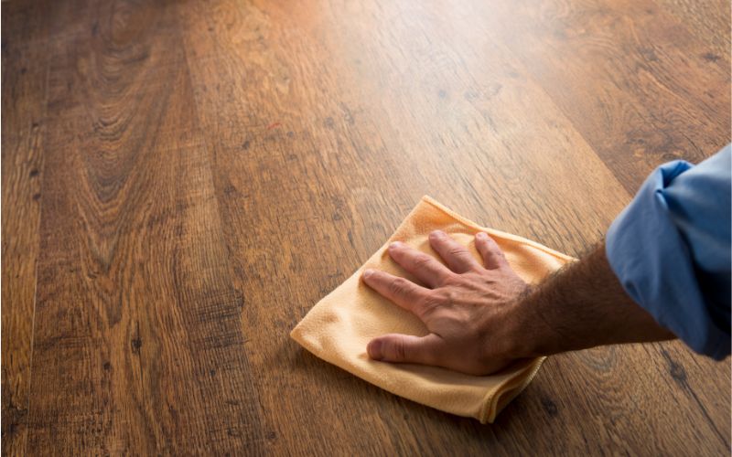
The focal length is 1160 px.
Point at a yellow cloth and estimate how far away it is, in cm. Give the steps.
Location: (383, 317)
Opposite edges: (306, 347), (570, 260)
Size in pixels = sqrt((570 - 306)^2 + (347 - 260)^2) = 278 px
Real size ≈ 30.2 cm
Depth = focal length * real size / size in pixels = 1160 * 30.2 / 278 = 126.0 cm
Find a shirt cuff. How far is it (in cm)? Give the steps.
Location: (662, 265)
Opposite edges: (635, 196), (695, 351)
Size in pixels = sqrt((695 - 635)^2 + (351 - 196)^2) = 166 px
Real size ≈ 13.7 cm
Depth = focal length * real size / size in pixels = 1160 * 13.7 / 166 = 95.7 cm
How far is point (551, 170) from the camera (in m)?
1.440
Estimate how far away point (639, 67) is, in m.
1.574
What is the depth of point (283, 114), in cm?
160.4
